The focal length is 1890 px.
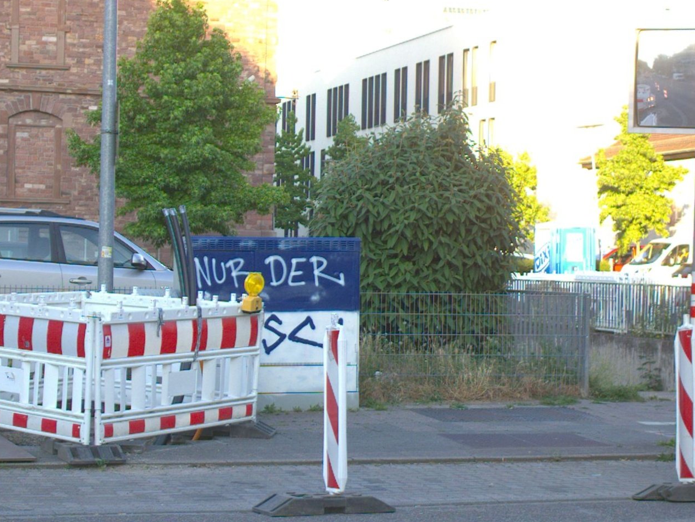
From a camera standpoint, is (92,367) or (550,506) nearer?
(550,506)

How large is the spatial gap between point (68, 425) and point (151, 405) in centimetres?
65

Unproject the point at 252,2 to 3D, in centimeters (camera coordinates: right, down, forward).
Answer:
(-277, -752, 5540)

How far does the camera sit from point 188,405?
1473cm

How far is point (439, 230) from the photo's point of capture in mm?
20234

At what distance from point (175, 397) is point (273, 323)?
1.28 metres

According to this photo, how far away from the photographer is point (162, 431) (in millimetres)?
15861

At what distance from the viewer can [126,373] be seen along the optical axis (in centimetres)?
1404

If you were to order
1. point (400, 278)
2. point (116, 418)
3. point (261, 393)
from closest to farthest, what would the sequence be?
point (116, 418) < point (261, 393) < point (400, 278)

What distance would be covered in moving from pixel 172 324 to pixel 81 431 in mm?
1091

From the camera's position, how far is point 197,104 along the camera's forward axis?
46.0 meters

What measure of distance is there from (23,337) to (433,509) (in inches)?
168

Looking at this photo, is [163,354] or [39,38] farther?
[39,38]

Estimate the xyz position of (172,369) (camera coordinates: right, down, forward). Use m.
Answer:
(-1.61, 0.98, 17.28)

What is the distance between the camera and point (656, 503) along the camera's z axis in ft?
40.4

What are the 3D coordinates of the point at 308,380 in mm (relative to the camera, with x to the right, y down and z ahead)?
(-367, 1108, 17733)

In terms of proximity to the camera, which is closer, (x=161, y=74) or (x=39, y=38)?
(x=161, y=74)

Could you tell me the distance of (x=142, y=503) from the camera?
39.1ft

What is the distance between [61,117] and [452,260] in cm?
3520

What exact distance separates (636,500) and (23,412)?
495 cm

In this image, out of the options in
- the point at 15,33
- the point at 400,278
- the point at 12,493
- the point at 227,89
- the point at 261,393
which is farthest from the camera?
the point at 15,33

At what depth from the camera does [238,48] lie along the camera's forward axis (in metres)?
47.9

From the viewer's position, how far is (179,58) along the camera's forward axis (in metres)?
47.7
